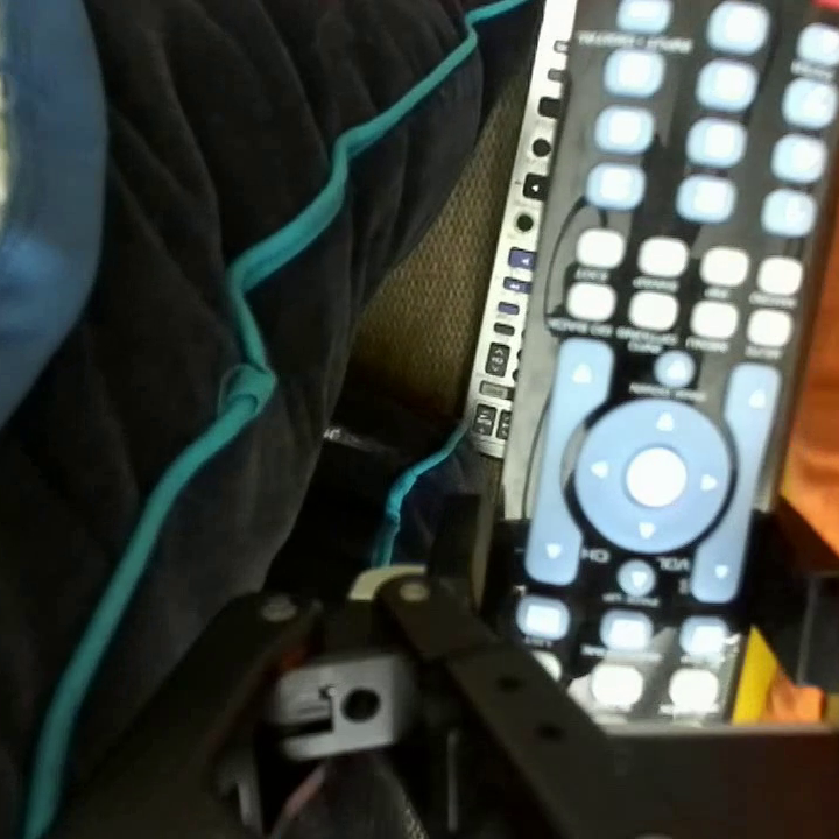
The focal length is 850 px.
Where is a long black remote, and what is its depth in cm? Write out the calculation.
Position in the image: (710, 85)
Opposite edges: (528, 318), (800, 373)
Size in pixels = √((800 - 528)² + (373 - 318)²) = 278 px
True size ≈ 4.8 cm
Distance = focal length × true size / size in pixels = 850 × 4.8 / 278 = 14.7 cm
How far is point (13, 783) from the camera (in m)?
0.098
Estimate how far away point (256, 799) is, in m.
0.094
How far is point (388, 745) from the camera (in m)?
0.119
